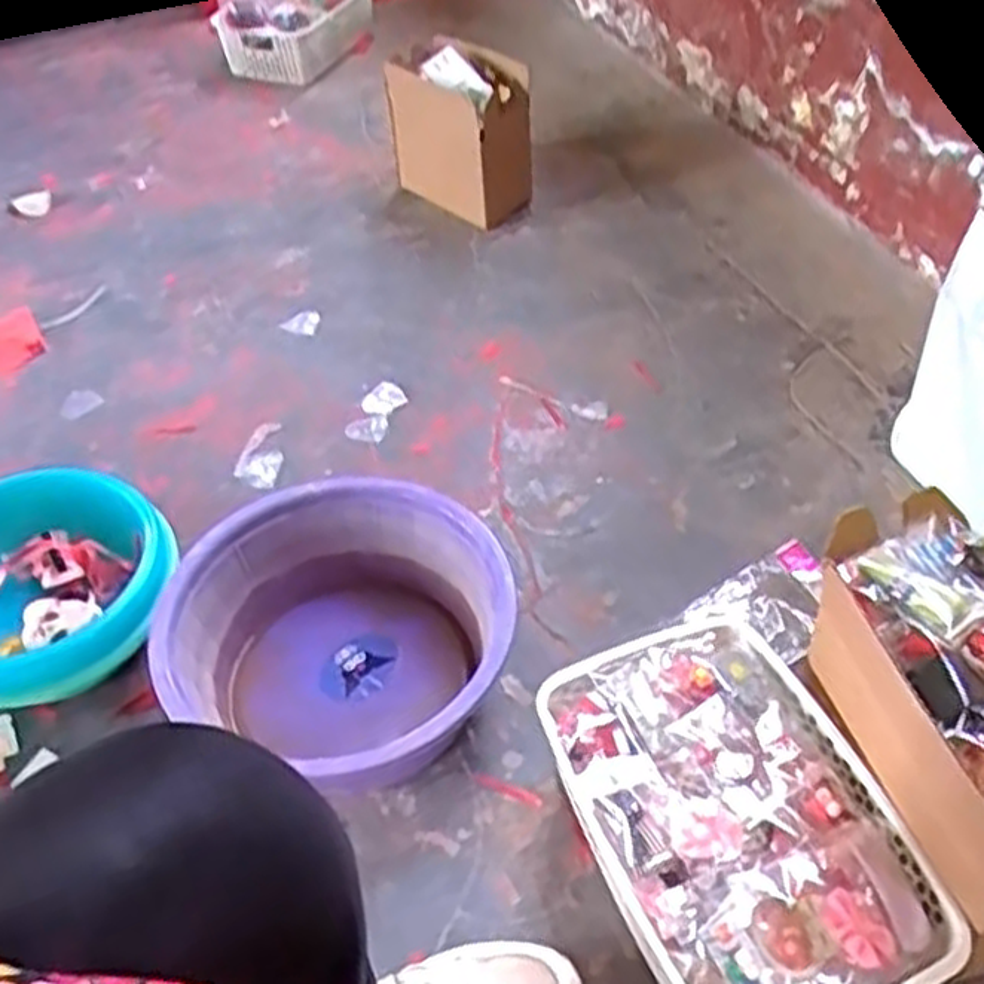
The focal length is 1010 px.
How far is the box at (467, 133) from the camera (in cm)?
127.2
